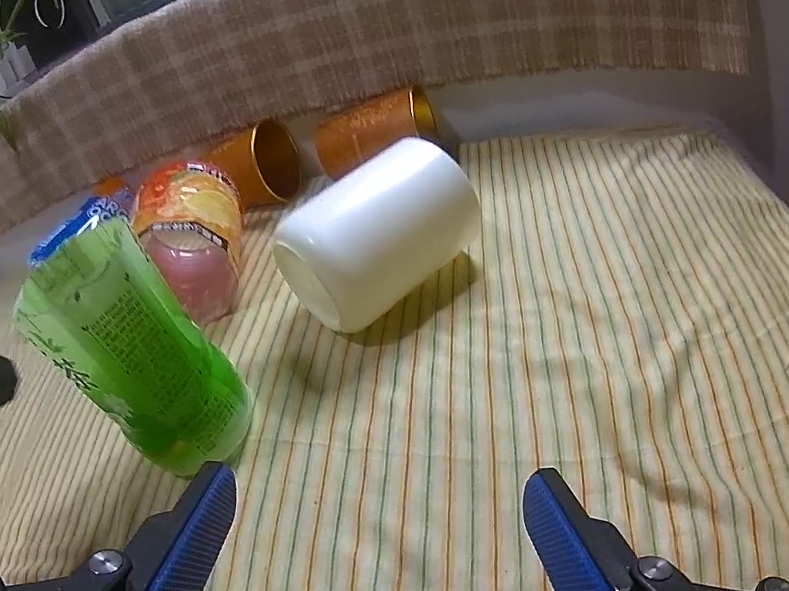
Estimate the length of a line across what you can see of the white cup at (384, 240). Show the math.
Real size ≈ 6.8 cm
Opposite edges: (339, 179), (417, 286)
Apparent size = √((417 − 339)² + (286 − 179)²) = 132 px
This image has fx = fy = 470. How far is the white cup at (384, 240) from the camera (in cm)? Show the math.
Distance from the camera = focal length × real size / apparent size = 470 × 6.8 / 132 = 24.2 cm
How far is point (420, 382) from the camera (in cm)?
22.6
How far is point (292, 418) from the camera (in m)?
0.230
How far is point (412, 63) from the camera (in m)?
0.322
